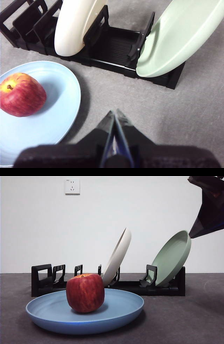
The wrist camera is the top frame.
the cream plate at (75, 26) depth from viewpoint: 225 mm
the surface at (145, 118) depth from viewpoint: 273 mm
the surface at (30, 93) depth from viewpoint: 252 mm
